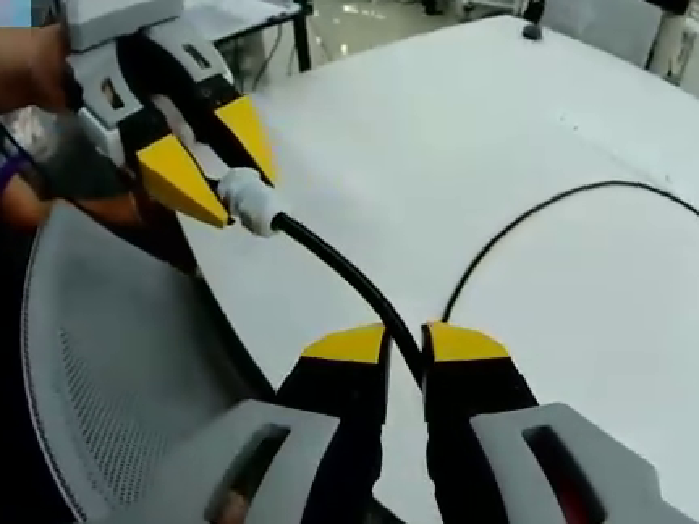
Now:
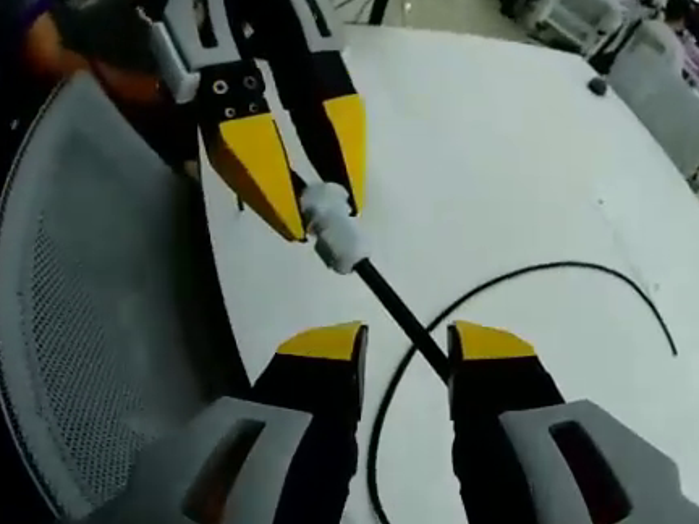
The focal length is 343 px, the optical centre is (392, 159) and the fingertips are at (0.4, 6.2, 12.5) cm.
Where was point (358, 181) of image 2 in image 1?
[265, 161]
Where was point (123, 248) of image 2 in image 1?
[145, 338]
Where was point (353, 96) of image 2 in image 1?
[240, 99]
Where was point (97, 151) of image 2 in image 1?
[97, 266]
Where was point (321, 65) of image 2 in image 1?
[206, 88]
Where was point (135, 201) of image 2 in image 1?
[143, 297]
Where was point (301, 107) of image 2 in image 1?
[203, 124]
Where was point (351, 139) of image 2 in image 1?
[248, 131]
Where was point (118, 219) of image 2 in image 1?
[133, 315]
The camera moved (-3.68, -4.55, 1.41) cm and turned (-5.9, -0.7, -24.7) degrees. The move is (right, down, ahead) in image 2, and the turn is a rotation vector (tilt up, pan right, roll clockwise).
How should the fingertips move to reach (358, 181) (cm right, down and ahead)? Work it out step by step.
Same point in image 1: (265, 161)
Lens distortion: small
Without the rotation = (265, 161) rotated by (5.9, 0.7, 24.7) degrees = (286, 74)
Shift in y = 74 − 181 = -107 px
Pixels from centre = 74 − 159 = -85 px
Depth = (focal length × move down − pixels from centre × move ahead) ÷ shift = (343 × (-4.55) − (-85) × 1.41) ÷ (-107) = (-1560.65 − (-119.85)) ÷ (-107) = -1440.8 ÷ (-107) = 13.5 cm
Right of the camera = (x − centre x) × depth ÷ focal length = (358 − 392) × 13.5 ÷ 343 = -1.3 cm
Down from the camera = (y − centre y) × depth ÷ focal length = (181 − 159) × 13.5 ÷ 343 = 0.9 cm
Offset = (right, down, depth) − fingertips = (-1.3, 0.9, 13.5) − (0.4, 6.2, 12.5) = (-1.7, -5.3, 1.0) cm
Between the fingers? no
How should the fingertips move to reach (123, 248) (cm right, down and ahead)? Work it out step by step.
Same point in image 1: (145, 338)
Lens distortion: too large to triangulate
Depth ≈ 21.1 cm
Right of the camera ≈ -22.2 cm
Down from the camera ≈ 7.3 cm
Offset = (right, down, depth) − fingertips = (-22.2, 7.3, 21.1) − (0.4, 6.2, 12.5) = (-22.6, 1.1, 8.6) cm
Between the fingers? no
